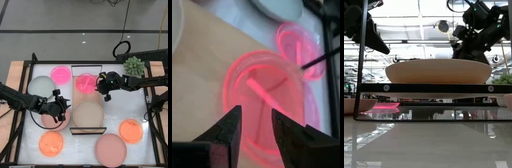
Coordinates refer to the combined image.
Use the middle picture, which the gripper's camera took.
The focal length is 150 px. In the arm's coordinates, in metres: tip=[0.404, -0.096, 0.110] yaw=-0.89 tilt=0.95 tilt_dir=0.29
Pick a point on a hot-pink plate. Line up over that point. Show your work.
Hot-pink plate: pixel (265, 97)
Where the gripper would land: (219, 128)
Offset right in the image ≈ 0.061 m
Offset up in the image ≈ 0.047 m
Image right, in the arm's axes = (cos(yaw), sin(yaw)) = (cos(-0.89), sin(-0.89)) = (0.629, -0.777)
Image up, in the arm's axes = (-sin(yaw), cos(yaw)) = (0.777, 0.629)
Move = offset right × image right + offset up × image up = 0.061 × (0.629, -0.777) + 0.047 × (0.777, 0.629) = (0.075, -0.018) m
New position = tip + move = (0.404, -0.096) + (0.075, -0.018) = (0.479, -0.114) m
Length of the move = √(0.075² + (-0.018)²) = 0.077 m
Lined up to begin with (within 0.02 m)? 0.077 ≥ 0.02, so no
